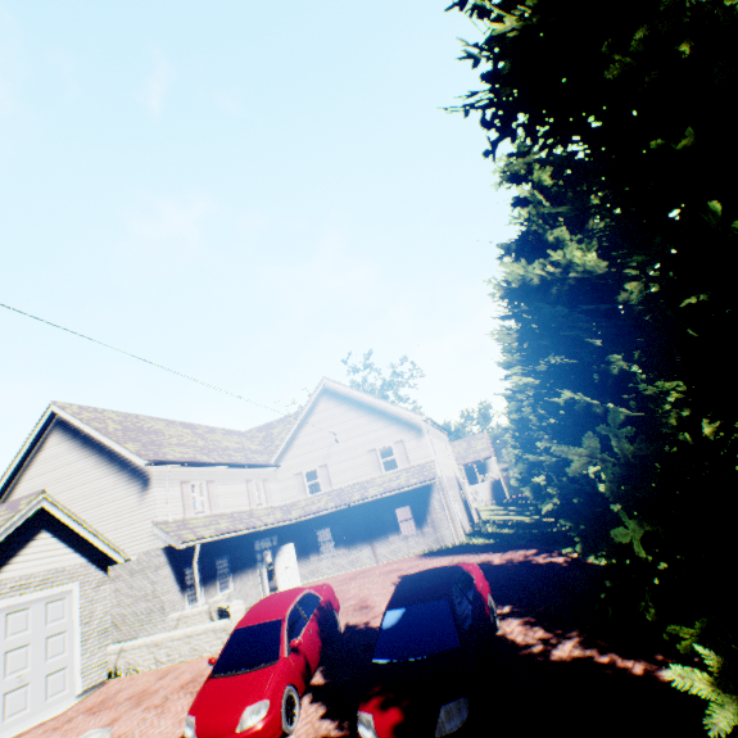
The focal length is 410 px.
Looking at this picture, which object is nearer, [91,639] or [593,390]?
[593,390]

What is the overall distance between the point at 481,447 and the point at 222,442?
169ft

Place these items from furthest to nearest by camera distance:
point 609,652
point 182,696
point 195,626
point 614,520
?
point 195,626 → point 182,696 → point 609,652 → point 614,520

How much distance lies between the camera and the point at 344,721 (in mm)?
7467

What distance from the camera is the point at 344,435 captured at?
25418 mm

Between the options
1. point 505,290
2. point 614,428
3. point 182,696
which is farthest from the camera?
point 505,290

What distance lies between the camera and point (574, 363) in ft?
28.3

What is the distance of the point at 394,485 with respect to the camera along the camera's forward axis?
74.6 feet

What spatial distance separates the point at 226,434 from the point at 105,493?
11.8 meters

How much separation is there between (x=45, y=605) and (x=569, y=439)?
15110 mm

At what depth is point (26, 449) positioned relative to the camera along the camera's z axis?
62.4 feet

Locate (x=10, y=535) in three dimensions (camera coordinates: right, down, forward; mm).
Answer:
(-10276, 4777, 11469)

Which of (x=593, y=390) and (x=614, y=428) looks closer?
(x=614, y=428)

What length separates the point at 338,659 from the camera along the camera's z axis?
964 centimetres

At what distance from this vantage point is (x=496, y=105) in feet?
15.5

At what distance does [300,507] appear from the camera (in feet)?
80.4

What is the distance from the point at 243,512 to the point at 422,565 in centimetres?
1001

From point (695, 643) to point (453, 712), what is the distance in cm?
430

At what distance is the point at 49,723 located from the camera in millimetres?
10729

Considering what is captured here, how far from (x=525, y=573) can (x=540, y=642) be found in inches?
156

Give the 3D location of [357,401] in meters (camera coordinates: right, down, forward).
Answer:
(-0.74, 1.98, 25.69)

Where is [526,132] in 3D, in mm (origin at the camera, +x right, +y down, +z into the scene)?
(1927, -2896, 5068)

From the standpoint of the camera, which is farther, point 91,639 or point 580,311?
point 91,639
